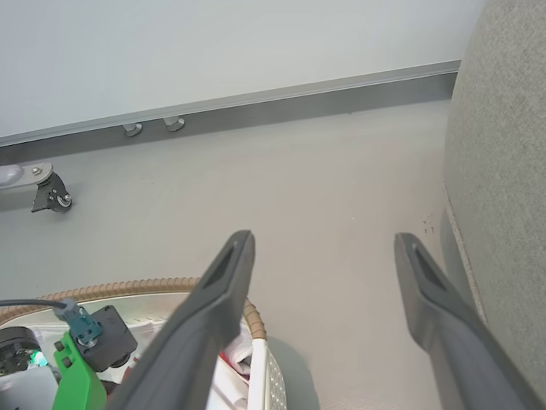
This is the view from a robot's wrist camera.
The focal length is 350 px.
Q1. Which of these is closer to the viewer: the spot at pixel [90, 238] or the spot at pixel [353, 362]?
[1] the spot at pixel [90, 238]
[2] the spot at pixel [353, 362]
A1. [2]

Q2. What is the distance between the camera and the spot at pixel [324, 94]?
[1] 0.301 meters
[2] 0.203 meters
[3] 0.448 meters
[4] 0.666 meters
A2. [4]

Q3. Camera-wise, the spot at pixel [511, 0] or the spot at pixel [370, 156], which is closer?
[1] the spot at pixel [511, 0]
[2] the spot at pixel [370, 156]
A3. [1]

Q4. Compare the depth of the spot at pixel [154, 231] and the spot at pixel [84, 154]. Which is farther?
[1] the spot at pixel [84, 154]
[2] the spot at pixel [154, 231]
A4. [1]

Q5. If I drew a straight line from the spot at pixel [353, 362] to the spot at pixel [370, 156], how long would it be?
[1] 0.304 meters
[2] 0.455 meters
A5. [1]

